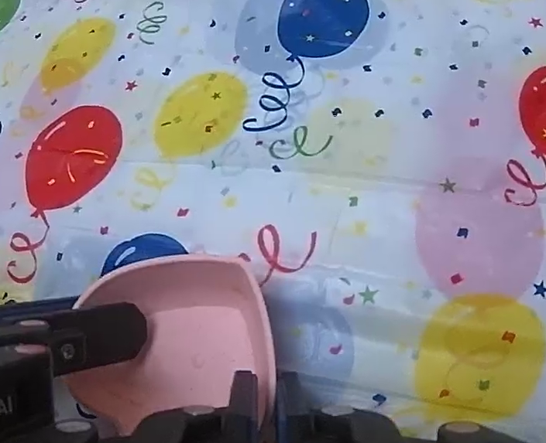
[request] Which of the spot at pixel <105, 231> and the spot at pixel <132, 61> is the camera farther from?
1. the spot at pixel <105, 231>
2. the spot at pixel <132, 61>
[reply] 2
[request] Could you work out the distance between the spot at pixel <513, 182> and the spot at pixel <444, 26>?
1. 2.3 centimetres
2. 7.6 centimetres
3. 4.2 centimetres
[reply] 2
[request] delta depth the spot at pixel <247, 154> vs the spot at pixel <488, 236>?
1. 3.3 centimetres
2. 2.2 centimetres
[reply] 1
